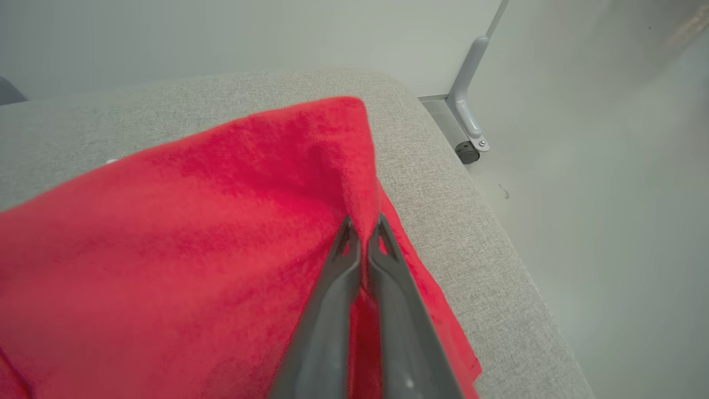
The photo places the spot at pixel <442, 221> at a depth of 0.219 meters.
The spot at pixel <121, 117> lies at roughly 0.221 meters from the camera.
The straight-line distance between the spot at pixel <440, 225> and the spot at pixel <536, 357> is 0.102 meters.
